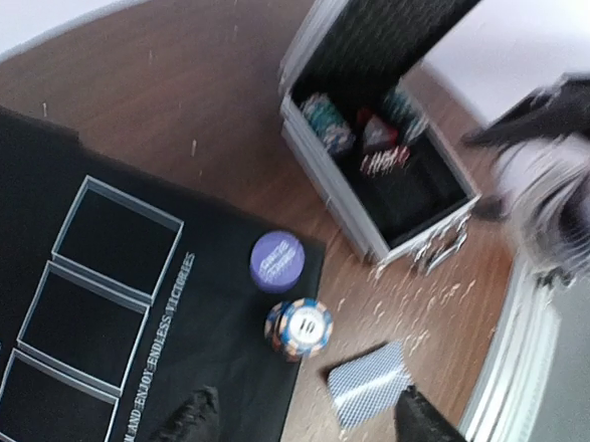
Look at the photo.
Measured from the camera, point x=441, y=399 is 0.30m away.
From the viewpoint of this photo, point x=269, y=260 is 0.29m away.
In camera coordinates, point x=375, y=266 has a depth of 0.34m.
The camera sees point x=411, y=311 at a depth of 0.33m.
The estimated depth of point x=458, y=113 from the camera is 0.55m.
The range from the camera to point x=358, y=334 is 0.30m.
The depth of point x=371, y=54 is 0.38m.
